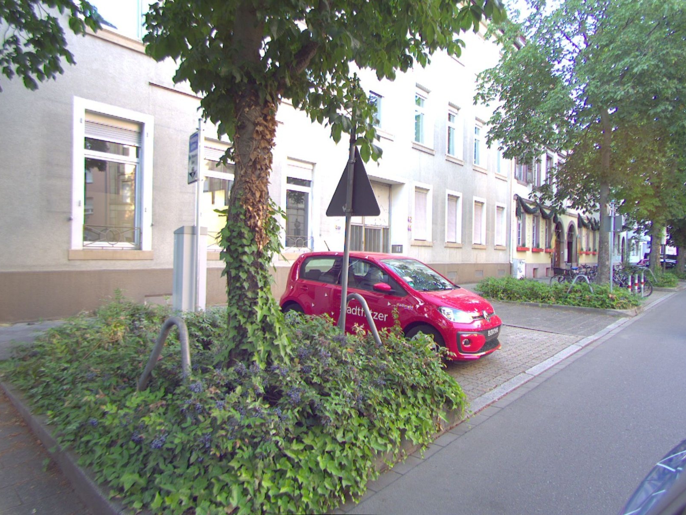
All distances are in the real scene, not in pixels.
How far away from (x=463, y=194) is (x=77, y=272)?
1505 centimetres

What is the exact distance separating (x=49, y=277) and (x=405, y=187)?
36.9 ft

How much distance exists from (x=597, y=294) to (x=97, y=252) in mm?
12337

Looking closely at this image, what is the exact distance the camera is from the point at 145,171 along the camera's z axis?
27.4 ft

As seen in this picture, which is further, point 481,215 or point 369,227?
point 481,215

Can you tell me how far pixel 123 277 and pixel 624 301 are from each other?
12310 mm

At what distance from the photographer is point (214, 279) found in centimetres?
950

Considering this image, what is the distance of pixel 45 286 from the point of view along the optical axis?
7.06 meters

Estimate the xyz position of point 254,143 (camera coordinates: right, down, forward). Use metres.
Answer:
(-0.67, -0.84, 3.21)

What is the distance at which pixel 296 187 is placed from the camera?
11609 millimetres

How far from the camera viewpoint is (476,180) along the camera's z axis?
19369 mm

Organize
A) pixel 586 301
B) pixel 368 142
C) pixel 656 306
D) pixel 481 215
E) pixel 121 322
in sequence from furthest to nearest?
pixel 481 215, pixel 656 306, pixel 586 301, pixel 121 322, pixel 368 142

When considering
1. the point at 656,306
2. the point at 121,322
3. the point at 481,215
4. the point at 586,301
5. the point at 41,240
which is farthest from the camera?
the point at 481,215

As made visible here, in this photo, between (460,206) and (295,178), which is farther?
(460,206)

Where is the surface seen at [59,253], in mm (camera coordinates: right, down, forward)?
(-4960, -66, 7286)

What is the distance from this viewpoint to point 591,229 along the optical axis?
3581 cm

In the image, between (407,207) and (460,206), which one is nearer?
(407,207)

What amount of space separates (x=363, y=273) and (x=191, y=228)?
98.4 feet

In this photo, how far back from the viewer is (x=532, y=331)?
8.54 m

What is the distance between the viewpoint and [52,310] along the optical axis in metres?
7.15

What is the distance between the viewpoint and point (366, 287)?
6.19 metres

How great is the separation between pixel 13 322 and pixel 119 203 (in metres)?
2.69

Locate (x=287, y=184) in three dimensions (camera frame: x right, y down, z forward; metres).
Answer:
(-1.48, -1.88, 11.35)
